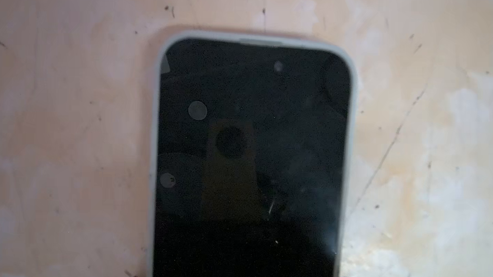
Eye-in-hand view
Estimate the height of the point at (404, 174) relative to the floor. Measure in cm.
roughly 0.0 cm
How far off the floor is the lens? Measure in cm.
roughly 9.7 cm
